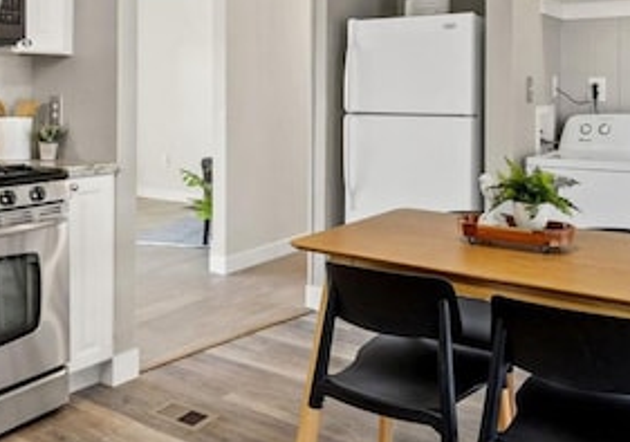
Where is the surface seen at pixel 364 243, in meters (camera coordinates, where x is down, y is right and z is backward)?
(0.06, 0.15, -2.11)

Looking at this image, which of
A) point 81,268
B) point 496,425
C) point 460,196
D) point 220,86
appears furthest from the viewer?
point 220,86

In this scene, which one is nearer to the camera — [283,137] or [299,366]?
[299,366]

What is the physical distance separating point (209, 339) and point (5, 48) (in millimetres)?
1676

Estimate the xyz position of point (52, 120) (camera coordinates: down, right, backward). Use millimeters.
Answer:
(-467, -1193, -3258)

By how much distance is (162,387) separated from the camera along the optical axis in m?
3.13

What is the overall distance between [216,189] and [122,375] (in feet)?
6.46

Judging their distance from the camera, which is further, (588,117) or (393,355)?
(588,117)

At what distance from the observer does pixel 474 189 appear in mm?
3520

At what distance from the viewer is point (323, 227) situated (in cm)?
417

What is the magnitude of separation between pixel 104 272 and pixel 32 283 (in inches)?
13.9

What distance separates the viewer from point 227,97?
485 centimetres

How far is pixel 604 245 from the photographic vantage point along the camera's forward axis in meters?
2.08

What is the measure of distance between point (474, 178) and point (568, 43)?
0.98 m

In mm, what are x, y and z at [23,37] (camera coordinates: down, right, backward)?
(-762, -1200, -2903)

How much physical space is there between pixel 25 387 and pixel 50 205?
2.18 feet

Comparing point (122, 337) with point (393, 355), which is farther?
point (122, 337)

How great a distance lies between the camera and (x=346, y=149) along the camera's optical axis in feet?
12.8

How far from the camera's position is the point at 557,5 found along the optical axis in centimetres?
362

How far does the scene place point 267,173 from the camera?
5307 millimetres

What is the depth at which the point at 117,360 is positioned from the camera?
10.3 feet

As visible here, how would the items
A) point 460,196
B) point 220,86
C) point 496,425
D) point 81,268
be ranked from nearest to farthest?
point 496,425
point 81,268
point 460,196
point 220,86

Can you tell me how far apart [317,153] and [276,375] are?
1333mm
